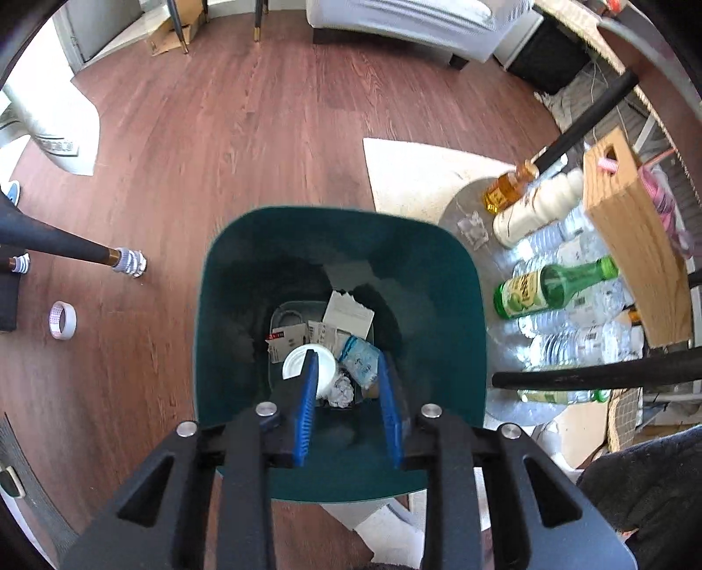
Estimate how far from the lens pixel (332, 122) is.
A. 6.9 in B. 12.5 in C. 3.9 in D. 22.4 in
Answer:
D. 22.4 in
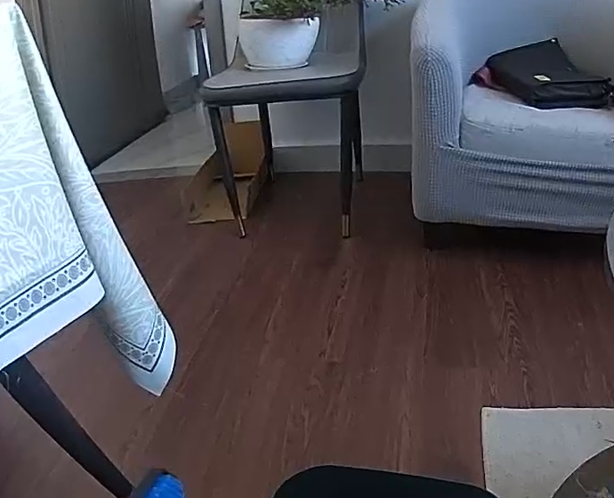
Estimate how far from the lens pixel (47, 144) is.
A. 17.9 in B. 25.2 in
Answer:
A. 17.9 in
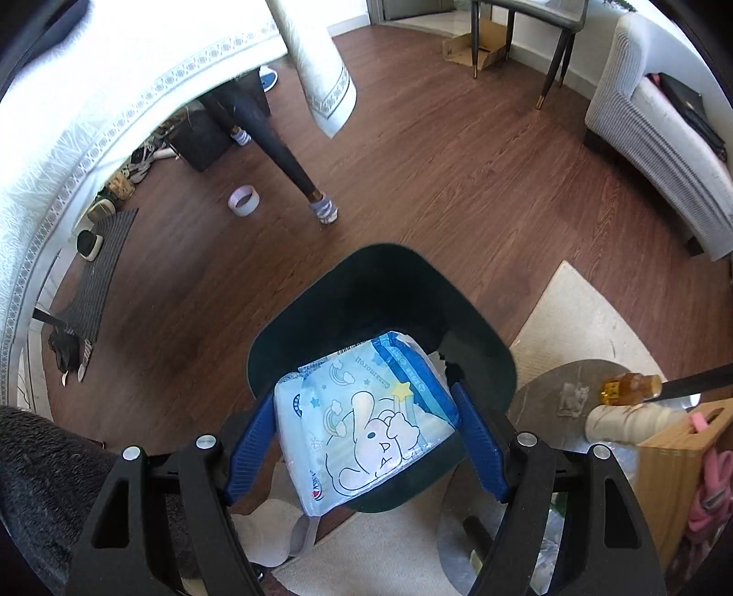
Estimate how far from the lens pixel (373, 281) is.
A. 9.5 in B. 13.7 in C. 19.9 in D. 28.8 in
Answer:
B. 13.7 in
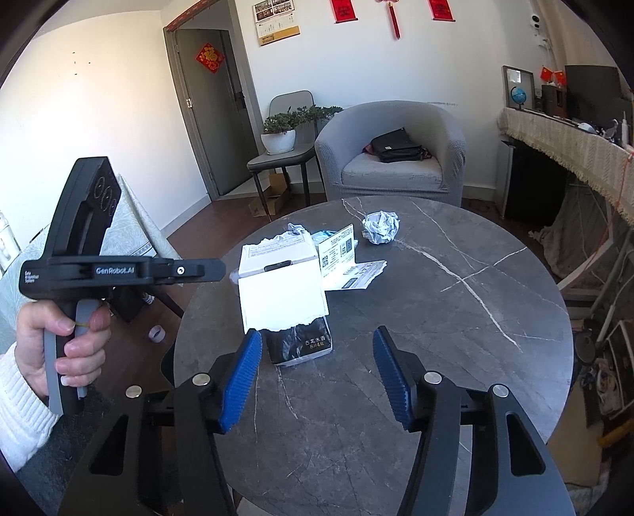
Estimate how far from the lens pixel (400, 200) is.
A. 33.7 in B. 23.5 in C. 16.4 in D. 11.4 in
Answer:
C. 16.4 in
